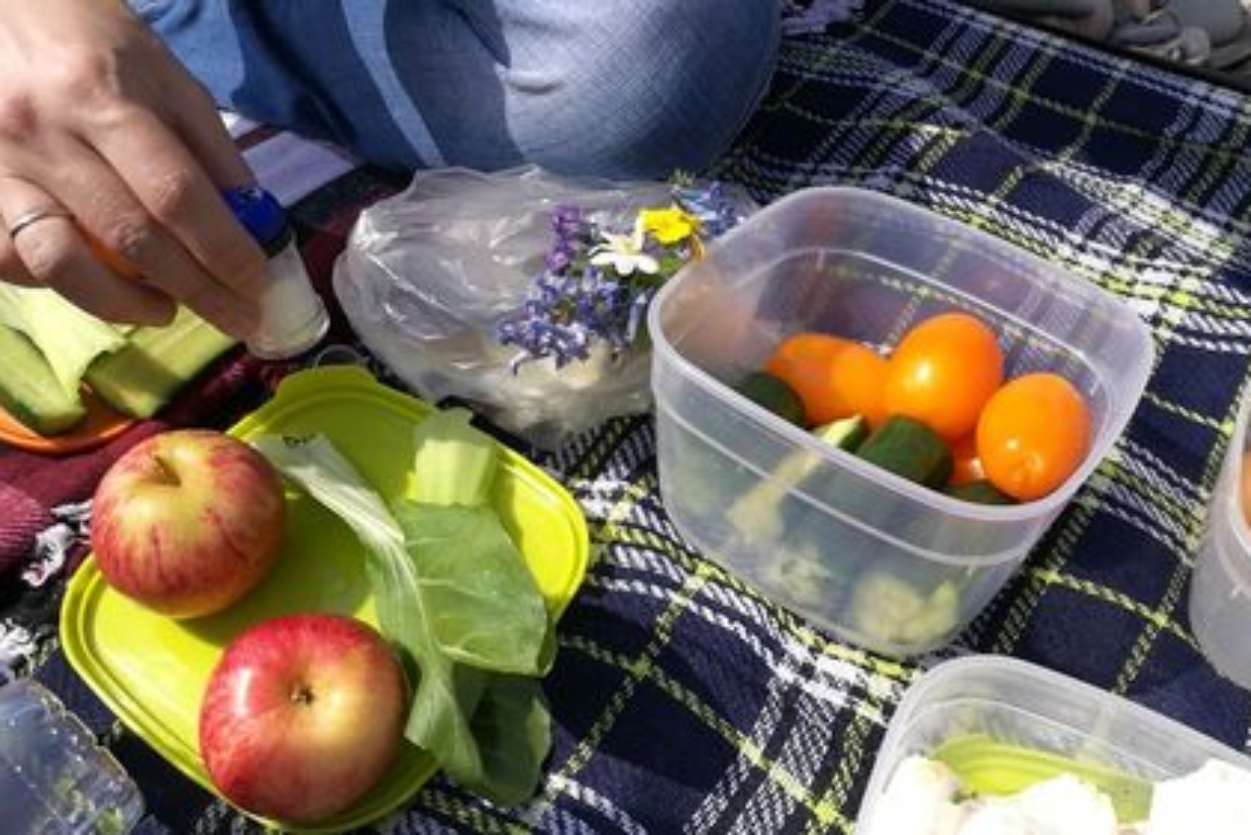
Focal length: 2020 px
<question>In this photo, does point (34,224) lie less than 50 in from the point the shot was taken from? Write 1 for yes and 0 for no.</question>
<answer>1</answer>
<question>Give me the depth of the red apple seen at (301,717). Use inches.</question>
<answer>26.7 in.</answer>
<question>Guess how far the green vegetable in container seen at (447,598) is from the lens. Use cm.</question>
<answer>72.7 cm.</answer>
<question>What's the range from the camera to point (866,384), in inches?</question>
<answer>31.0 in.</answer>
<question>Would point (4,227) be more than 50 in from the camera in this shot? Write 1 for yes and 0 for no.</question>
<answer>0</answer>
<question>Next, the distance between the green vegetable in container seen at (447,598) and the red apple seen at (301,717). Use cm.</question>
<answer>7.5 cm.</answer>
